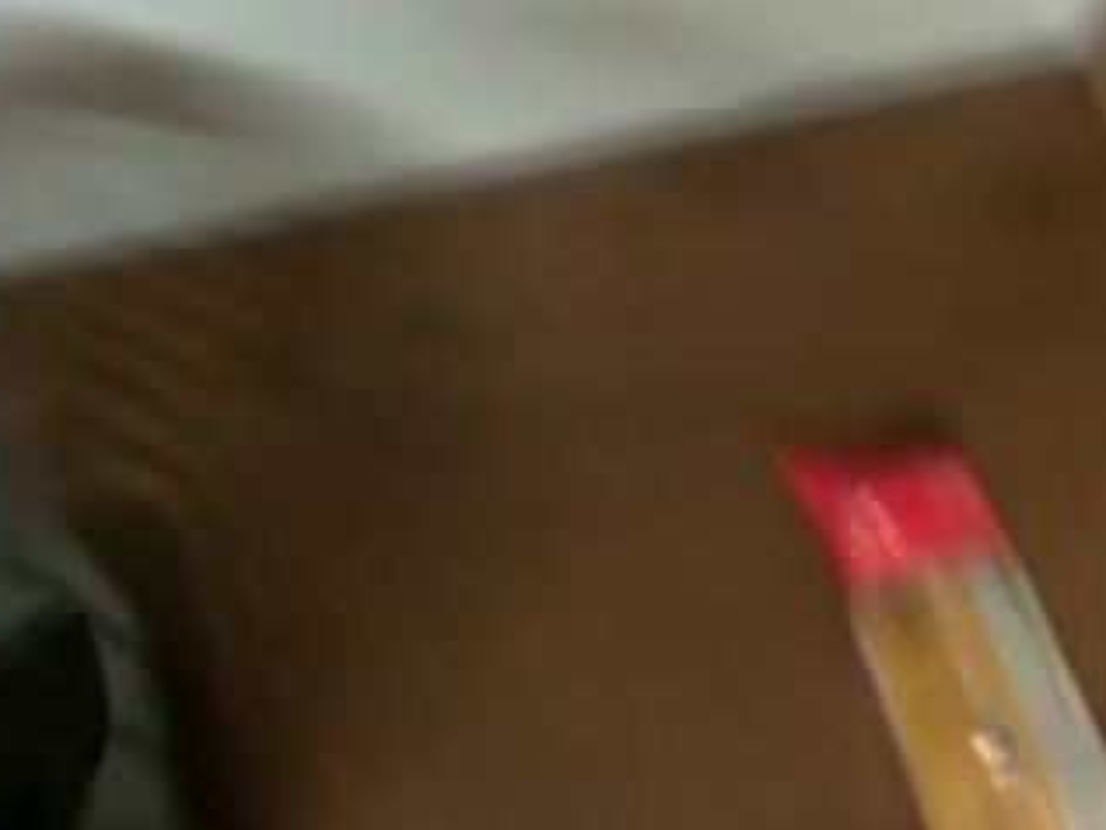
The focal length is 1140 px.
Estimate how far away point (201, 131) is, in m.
0.506
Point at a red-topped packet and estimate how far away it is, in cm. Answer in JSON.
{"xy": [967, 677], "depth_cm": 46.7}
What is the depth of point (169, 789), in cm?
44.6
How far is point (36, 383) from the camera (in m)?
0.508
